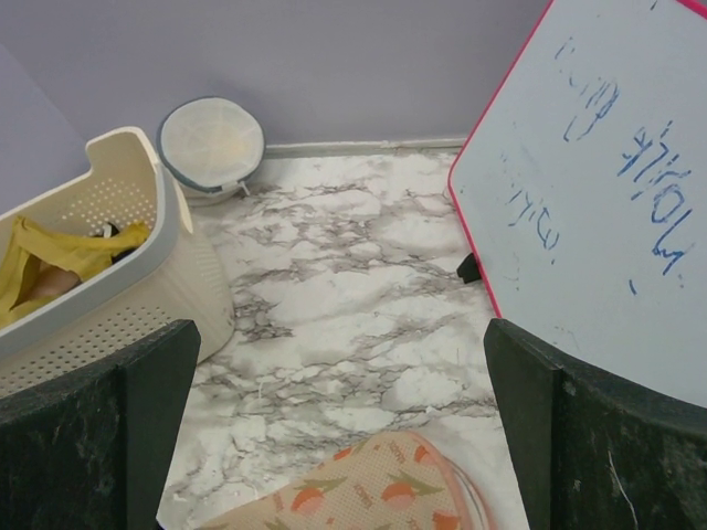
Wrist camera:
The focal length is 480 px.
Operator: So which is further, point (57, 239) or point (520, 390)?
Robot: Point (57, 239).
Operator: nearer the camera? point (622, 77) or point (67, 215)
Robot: Point (622, 77).
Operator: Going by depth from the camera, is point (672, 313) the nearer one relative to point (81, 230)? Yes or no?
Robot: Yes.
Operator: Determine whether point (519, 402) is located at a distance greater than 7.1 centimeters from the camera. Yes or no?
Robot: Yes.
